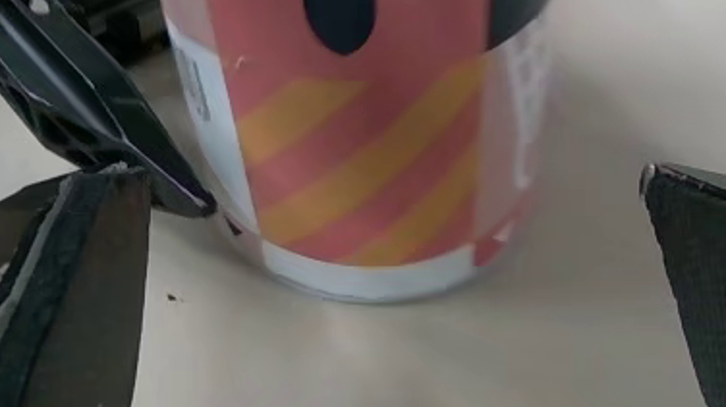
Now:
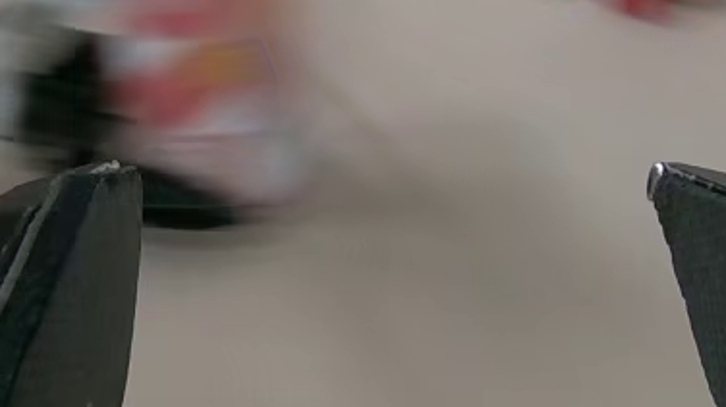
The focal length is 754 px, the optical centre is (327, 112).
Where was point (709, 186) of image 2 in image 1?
on the gripper
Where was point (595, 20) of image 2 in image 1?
out of view
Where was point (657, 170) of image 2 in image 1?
on the gripper
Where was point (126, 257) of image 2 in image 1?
on the gripper
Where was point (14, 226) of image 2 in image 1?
on the gripper
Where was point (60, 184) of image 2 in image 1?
on the gripper
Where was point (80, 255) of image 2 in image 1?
on the gripper
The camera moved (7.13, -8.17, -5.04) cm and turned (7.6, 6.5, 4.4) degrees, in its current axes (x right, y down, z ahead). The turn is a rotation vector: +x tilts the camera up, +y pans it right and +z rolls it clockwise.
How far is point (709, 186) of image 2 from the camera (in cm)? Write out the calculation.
Same point in image 1: it moves with the camera, so can't triangulate
Depth ≈ 9.0 cm
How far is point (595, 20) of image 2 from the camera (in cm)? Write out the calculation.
Same point in image 1: out of view, so can't triangulate
Depth ≈ 43.5 cm
